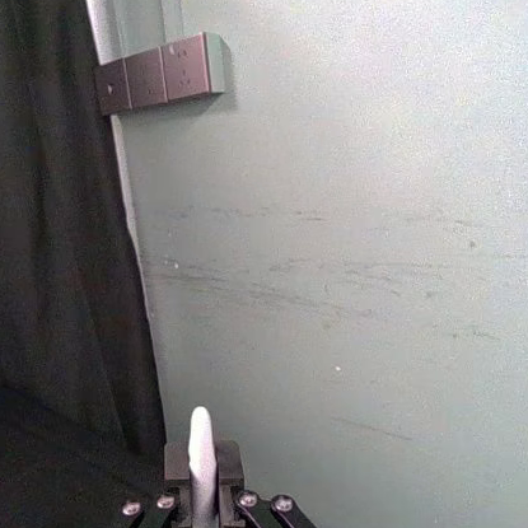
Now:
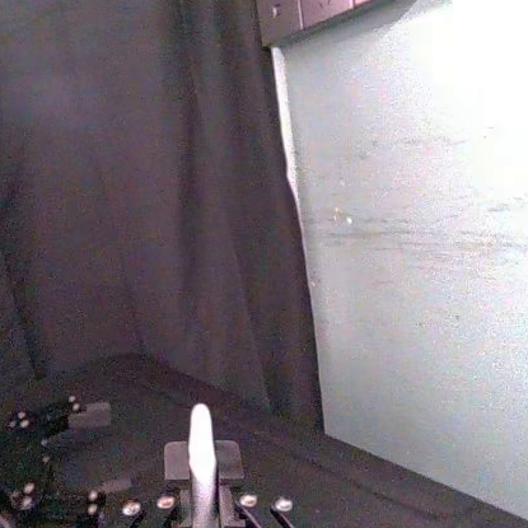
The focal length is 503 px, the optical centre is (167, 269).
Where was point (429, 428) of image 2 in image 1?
[239, 431]
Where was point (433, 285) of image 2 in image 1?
[236, 322]
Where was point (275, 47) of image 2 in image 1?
[114, 116]
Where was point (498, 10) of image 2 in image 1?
[265, 123]
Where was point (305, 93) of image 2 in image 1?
[139, 158]
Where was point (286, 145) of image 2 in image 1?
[125, 198]
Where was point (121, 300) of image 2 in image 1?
out of view
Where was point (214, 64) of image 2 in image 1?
[60, 129]
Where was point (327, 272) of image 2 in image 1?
[162, 306]
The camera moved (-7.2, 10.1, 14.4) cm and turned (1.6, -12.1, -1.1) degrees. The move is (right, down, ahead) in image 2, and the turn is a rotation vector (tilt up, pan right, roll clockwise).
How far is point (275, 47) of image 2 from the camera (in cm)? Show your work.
Same point in image 1: (114, 116)
Lens distortion: small
Corrected for the turn = (114, 116) rotated by (-1.6, 12.1, 1.1) degrees = (223, 131)
Shift in y = 131 − 47 = 84 px
Pixels from centre = 131 − 269 = -138 px
Depth = (focal length × move down − pixels from centre × move ahead) / shift = (503 × 10.1 − (-138) × 14.4) / 84 = (5080.3 − (-1987.2)) / 84 = 7067.5 / 84 = 84.1 cm
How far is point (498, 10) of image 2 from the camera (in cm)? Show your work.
Same point in image 1: (265, 123)
Lens distortion: small
Corrected for the turn = (265, 123) rotated by (-1.6, 12.1, 1.1) degrees = (383, 132)
Shift in y = 132 − 10 = 122 px
Pixels from centre = 132 − 269 = -137 px
Depth = (focal length × move down − pixels from centre × move ahead) / shift = (503 × 10.1 − (-137) × 14.4) / 122 = (5080.3 − (-1972.8)) / 122 = 7053.1 / 122 = 57.8 cm
